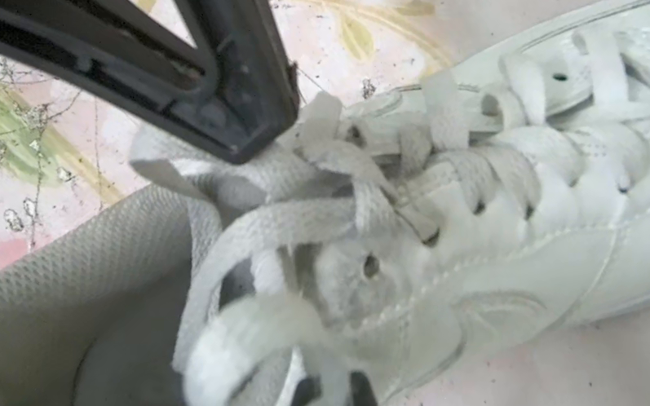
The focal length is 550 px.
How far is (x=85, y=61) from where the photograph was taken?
0.294 ft

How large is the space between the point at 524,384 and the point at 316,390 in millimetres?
120

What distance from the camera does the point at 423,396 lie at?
201 millimetres

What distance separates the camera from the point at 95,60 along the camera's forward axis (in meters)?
0.090

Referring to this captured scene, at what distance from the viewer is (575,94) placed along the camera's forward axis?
143mm

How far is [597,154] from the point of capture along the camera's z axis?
0.416ft

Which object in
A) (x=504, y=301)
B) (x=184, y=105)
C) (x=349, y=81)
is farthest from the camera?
(x=349, y=81)

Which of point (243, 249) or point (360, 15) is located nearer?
point (243, 249)

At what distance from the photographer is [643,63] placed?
0.147m

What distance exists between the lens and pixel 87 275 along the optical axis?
0.498 ft

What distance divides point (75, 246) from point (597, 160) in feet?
0.433

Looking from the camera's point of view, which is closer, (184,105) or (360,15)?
(184,105)

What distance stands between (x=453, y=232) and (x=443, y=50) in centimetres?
14.1

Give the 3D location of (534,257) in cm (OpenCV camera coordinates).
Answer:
(4.8, 1.1, 13.0)

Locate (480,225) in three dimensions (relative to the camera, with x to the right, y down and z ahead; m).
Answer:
(0.034, 0.004, 0.121)

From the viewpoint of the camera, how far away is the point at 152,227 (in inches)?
5.94

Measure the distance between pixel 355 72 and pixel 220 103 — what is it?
16.4 cm

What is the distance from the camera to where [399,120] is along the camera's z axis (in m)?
0.130

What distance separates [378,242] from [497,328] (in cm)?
4.5

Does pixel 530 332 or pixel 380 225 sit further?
pixel 530 332

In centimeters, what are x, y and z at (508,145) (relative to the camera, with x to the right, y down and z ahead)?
(4.2, -1.3, 12.6)

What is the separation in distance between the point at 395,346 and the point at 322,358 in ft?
0.090

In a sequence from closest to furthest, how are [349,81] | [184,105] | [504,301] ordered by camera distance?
[184,105], [504,301], [349,81]
